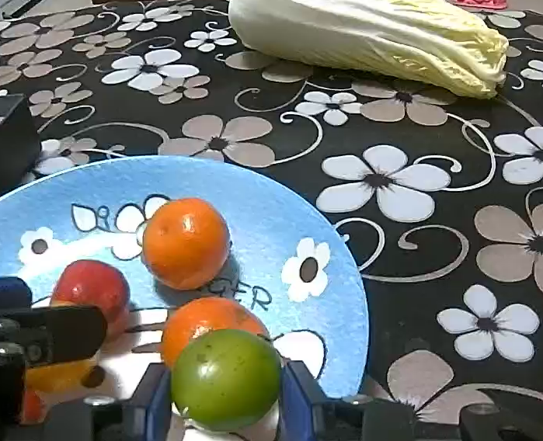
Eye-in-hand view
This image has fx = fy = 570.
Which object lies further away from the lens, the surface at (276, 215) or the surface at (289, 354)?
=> The surface at (276, 215).
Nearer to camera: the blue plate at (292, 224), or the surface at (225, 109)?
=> The blue plate at (292, 224).
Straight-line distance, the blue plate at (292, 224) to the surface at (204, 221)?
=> About 0.039 metres.
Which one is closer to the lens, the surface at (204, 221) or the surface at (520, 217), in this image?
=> The surface at (204, 221).
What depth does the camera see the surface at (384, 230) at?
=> About 0.289 metres.
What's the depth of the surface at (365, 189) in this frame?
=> About 0.316 metres.
